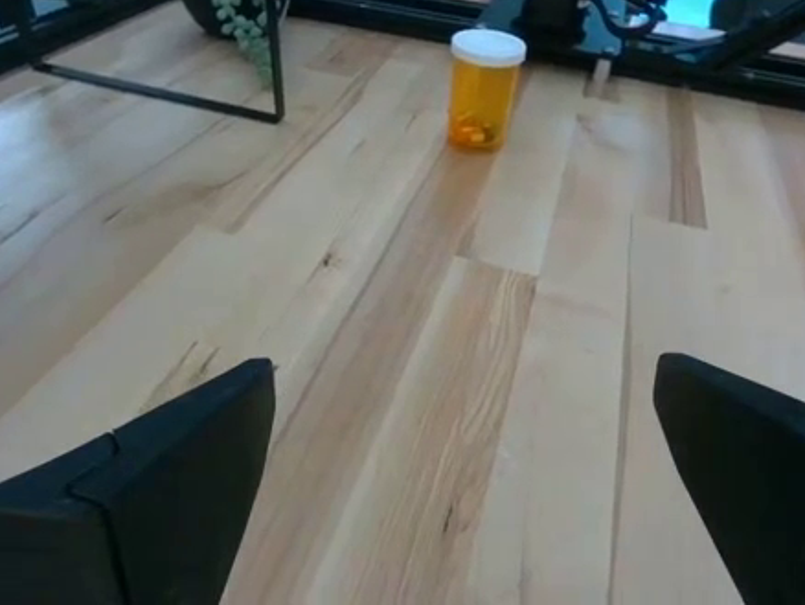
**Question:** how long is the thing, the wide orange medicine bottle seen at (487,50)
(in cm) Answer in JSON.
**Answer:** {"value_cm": 7}

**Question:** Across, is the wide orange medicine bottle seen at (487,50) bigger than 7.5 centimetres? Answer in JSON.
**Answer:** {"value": false}

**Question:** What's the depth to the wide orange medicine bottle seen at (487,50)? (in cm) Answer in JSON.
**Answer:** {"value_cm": 35}

